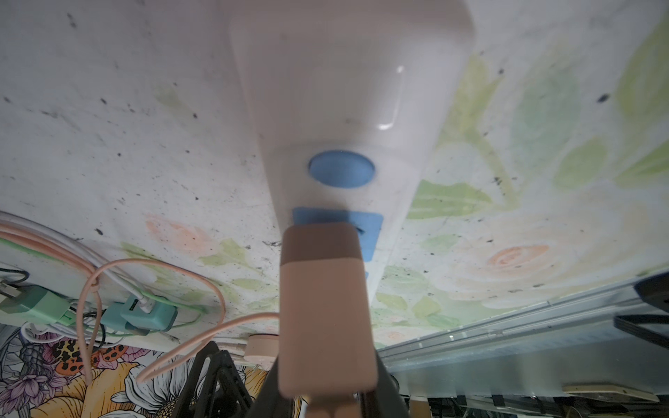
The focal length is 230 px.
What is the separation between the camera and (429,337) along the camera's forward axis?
11.80 inches

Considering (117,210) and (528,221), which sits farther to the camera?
(117,210)

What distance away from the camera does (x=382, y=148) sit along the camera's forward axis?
61mm

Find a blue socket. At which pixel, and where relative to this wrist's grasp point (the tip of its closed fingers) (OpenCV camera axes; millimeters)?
[373, 232], offset (19, -46, -3)

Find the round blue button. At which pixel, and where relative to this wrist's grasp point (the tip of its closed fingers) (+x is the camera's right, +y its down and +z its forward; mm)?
[341,169], offset (5, -64, -26)

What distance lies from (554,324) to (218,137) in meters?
0.323

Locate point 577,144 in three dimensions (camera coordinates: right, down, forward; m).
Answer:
(0.095, -0.027, 0.088)

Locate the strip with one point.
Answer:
[344,91]

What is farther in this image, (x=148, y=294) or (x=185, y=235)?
(x=148, y=294)

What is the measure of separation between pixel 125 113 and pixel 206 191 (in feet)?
0.146

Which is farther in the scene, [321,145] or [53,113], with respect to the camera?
[53,113]

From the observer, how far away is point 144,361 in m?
0.647

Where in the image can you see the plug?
[324, 307]

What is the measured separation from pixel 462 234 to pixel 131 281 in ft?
1.004

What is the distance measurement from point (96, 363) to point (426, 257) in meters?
0.870

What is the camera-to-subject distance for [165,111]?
0.094 metres

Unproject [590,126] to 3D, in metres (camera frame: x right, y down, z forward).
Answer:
(0.093, -0.032, 0.083)

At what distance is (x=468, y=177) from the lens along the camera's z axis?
10.5 cm

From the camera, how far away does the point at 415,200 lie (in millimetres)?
119

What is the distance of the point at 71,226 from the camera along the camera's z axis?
17.0 cm

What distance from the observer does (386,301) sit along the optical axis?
0.221 m
